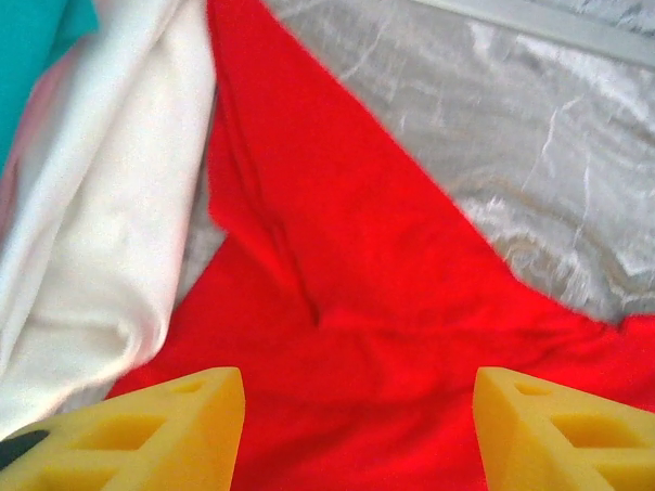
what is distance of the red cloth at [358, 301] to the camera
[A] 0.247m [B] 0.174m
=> B
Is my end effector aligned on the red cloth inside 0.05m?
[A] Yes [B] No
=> A
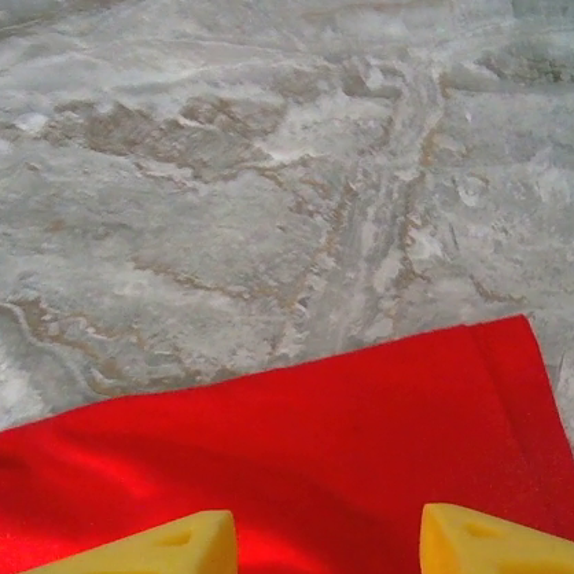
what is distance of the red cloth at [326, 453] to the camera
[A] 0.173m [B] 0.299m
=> A
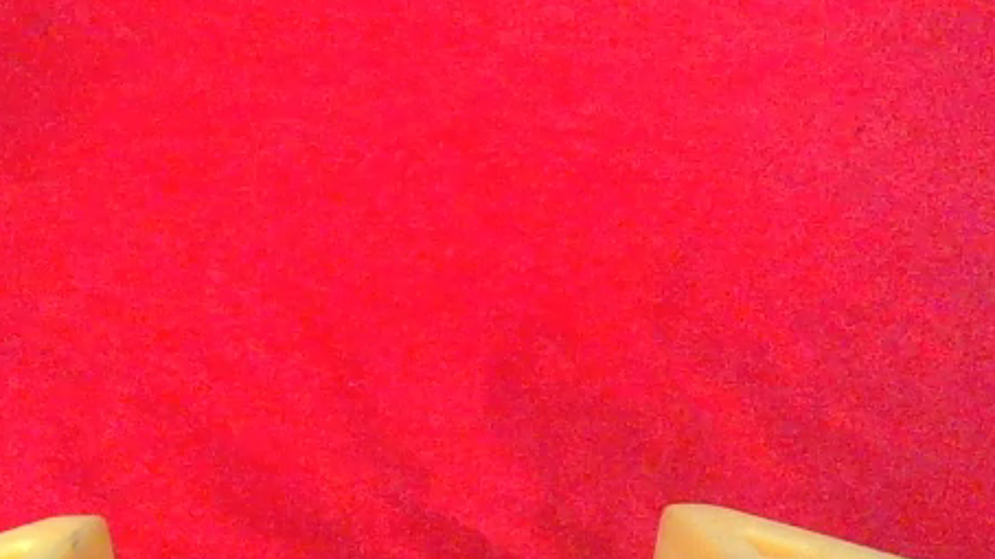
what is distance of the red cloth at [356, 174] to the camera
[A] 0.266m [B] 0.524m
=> A
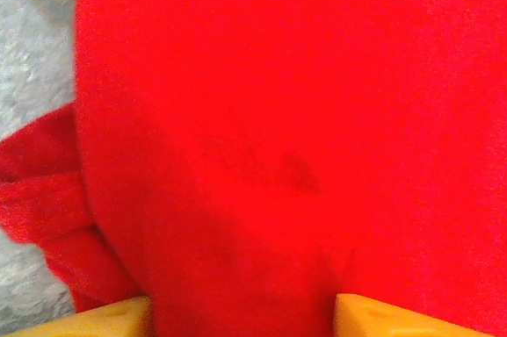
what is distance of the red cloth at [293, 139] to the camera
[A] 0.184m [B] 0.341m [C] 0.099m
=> C
